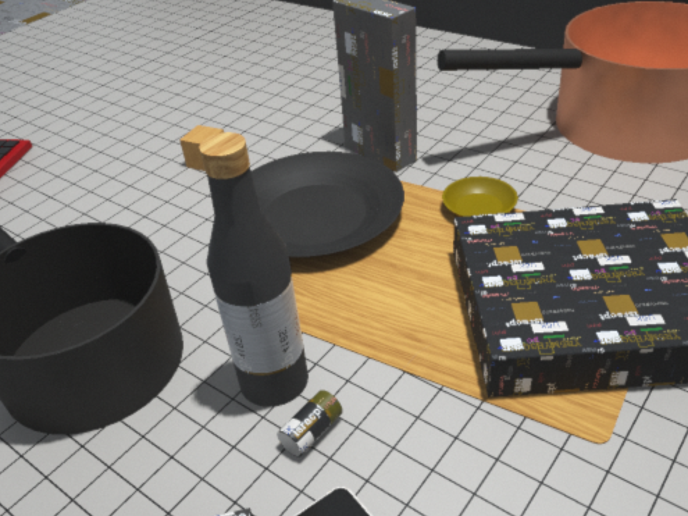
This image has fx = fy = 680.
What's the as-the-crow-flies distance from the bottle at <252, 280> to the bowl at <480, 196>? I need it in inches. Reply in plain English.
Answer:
About 14.5 inches.
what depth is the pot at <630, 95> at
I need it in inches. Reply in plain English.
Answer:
Close to 29.8 inches.
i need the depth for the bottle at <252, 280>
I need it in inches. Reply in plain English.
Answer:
Depth: 18.8 inches.
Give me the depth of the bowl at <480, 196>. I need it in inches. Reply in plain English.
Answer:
30.1 inches from the camera.
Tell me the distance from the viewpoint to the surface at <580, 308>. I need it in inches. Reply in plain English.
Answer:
22.0 inches or so.
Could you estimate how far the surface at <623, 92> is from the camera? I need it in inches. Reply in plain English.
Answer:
About 29.9 inches.
